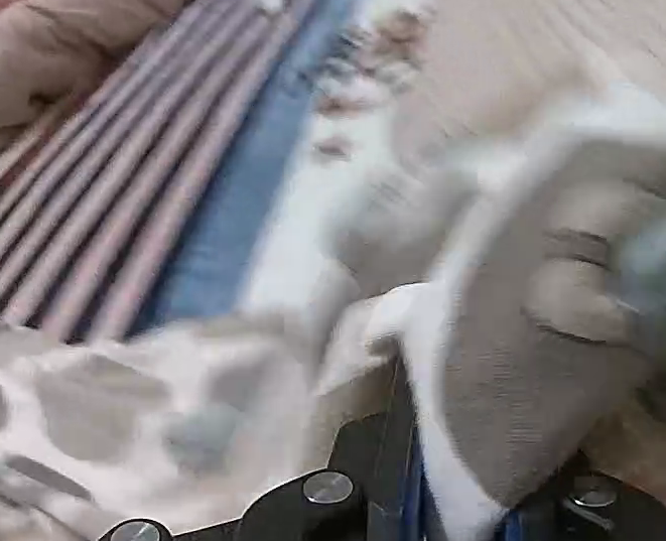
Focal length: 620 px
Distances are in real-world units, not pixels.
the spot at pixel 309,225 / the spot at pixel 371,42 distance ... 30.5 cm
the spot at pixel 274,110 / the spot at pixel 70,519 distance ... 44.0 cm
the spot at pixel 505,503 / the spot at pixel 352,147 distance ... 41.3 cm
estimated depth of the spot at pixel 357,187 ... 42.7 cm
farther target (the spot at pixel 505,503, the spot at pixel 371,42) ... The spot at pixel 371,42
